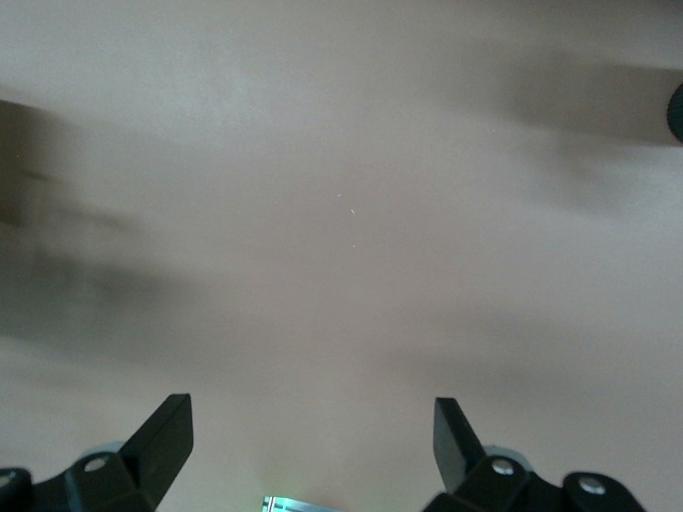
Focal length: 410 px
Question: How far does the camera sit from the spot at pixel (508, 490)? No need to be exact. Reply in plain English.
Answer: About 10cm.

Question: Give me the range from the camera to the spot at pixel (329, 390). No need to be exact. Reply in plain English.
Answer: Somewhere near 65cm.

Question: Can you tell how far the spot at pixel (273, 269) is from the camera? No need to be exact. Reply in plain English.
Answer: It's roughly 62cm from the lens.

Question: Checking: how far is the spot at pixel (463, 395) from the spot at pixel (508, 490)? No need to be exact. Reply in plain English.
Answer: It's about 59cm.

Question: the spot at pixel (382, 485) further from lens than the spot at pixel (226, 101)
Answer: yes

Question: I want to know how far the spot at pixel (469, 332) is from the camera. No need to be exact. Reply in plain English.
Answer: It's roughly 62cm from the lens.

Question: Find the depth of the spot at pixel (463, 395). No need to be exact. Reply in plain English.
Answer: Roughly 64cm.

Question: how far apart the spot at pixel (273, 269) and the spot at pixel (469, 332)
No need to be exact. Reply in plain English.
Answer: They're about 31cm apart.

